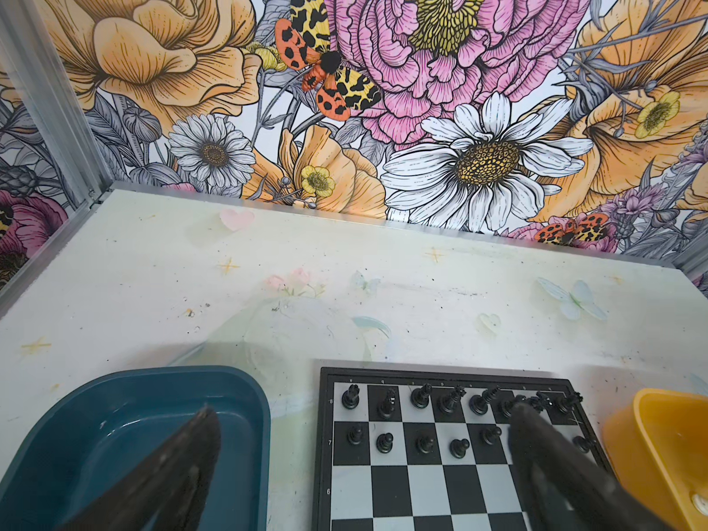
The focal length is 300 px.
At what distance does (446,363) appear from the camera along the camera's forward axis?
1.272 ft

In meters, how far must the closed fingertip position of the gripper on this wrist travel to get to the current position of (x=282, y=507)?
0.24

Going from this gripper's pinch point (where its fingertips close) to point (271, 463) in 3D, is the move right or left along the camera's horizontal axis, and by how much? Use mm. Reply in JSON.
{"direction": "left", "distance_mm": 80}

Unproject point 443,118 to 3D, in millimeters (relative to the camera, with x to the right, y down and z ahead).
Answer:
(136, -210, 442)

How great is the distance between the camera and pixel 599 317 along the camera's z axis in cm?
49.0

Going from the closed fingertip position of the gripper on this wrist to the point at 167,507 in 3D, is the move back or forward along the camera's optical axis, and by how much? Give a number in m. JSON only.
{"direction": "back", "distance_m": 0.017}

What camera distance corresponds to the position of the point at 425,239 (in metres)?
0.54

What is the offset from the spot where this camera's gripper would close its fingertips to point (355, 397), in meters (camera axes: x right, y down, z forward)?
(-0.001, 0.075, 0.207)

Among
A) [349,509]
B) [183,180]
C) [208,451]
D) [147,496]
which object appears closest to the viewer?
[147,496]

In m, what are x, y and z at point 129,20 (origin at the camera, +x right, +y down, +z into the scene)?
(-0.273, -0.281, 0.367)

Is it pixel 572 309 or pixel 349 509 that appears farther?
pixel 572 309

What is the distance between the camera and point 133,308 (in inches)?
14.44

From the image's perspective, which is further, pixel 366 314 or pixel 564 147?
pixel 564 147

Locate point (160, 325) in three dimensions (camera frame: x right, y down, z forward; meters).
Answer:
(-0.224, 0.065, 0.359)

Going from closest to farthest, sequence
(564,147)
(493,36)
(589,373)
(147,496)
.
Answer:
1. (147,496)
2. (493,36)
3. (589,373)
4. (564,147)

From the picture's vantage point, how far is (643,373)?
43.0cm

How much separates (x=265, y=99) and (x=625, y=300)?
694 mm

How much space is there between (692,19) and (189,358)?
72.5cm

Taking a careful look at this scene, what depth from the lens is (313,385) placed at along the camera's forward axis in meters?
0.34

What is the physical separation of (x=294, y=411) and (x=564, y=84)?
1.760 ft

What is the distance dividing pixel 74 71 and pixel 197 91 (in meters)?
0.16

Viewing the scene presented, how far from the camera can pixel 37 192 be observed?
1.410 ft

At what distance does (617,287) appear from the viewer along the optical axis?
0.55m

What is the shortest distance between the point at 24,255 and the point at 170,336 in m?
0.26

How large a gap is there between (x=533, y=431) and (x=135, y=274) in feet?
1.49

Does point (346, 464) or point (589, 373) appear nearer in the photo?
point (346, 464)

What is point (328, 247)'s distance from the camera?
0.48 metres
